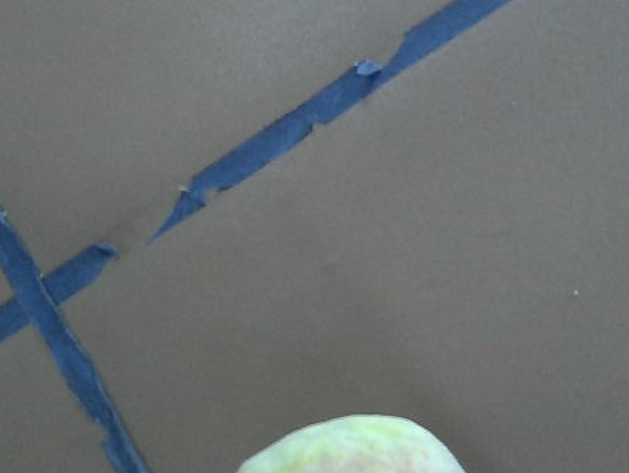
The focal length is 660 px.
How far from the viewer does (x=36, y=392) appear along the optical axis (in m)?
0.196

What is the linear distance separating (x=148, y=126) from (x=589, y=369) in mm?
149

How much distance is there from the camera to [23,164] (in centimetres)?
21.0

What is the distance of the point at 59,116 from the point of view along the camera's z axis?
0.696 ft

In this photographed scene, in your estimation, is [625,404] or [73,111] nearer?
[625,404]

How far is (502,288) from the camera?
0.191 metres

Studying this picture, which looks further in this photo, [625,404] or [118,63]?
[118,63]

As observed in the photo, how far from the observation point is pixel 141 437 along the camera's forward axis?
7.52 inches

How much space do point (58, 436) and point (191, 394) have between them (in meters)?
0.042

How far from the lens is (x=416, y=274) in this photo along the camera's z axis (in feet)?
0.636

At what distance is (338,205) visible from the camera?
0.199 metres

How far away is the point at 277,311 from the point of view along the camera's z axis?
7.67 inches

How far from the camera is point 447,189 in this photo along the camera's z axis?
198 millimetres

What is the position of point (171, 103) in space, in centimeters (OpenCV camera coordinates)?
(-4.5, -4.2, 21.0)

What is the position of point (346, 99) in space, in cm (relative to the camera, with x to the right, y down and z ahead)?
(1.0, -4.2, 20.6)

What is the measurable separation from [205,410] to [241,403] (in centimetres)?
1.1

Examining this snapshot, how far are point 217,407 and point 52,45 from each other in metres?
0.129

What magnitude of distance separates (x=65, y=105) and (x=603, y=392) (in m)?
0.184

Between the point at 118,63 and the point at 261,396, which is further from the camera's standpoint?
the point at 118,63

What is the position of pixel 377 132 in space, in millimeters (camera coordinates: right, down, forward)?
(19, -31, 203)
